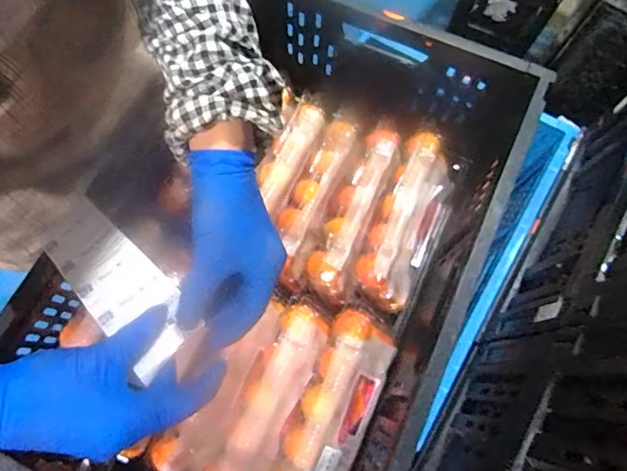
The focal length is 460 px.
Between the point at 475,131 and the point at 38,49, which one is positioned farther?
the point at 475,131

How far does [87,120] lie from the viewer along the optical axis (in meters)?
0.48

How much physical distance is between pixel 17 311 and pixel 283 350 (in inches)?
10.55

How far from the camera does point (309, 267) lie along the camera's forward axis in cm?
54.6

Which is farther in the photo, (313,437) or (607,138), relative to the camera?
(607,138)

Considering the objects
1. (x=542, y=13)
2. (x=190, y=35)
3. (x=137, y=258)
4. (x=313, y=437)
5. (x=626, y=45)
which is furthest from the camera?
(x=542, y=13)

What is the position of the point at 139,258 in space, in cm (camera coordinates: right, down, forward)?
(-15.2, 2.0, 39.3)

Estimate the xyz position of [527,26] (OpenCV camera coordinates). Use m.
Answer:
(0.535, -0.527, 1.152)

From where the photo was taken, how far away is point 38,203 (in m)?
0.53

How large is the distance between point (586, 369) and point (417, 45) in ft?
1.28

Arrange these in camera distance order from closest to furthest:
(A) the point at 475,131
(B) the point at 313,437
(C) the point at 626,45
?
(B) the point at 313,437
(A) the point at 475,131
(C) the point at 626,45

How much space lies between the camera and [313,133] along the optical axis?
58.7cm

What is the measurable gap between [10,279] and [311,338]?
3.374ft

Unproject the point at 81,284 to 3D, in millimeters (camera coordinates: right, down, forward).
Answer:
(-198, 41, 383)

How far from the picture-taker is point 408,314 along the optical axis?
0.66 meters

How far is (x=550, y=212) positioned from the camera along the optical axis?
690 mm

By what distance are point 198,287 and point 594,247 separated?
0.40 metres

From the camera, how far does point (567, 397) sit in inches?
14.85

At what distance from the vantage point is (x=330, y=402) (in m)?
0.50

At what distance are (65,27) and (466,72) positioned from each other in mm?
479

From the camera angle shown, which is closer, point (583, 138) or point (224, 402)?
point (224, 402)

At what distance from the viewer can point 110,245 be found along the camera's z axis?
0.40m

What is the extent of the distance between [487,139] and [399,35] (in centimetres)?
20.0
